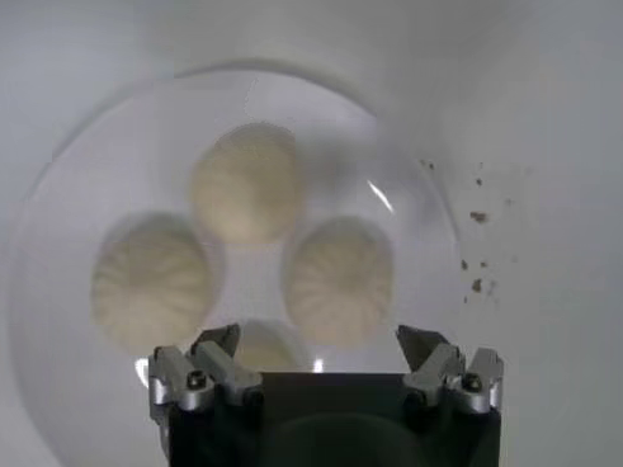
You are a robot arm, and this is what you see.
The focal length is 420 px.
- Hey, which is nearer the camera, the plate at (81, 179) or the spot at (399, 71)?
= plate at (81, 179)
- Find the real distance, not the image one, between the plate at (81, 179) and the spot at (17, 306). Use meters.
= 0.093
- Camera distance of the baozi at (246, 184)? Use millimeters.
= 302
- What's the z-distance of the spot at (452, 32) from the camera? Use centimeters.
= 34.3
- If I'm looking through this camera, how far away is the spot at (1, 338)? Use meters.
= 0.274
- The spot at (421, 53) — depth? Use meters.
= 0.338
